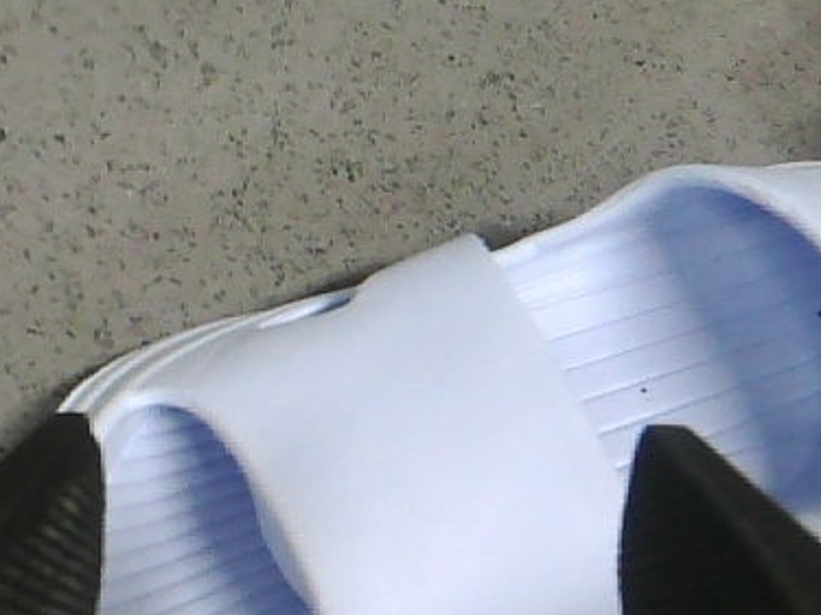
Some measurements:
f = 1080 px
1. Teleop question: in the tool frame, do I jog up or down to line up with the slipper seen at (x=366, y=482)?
down
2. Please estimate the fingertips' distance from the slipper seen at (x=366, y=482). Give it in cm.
9.6cm
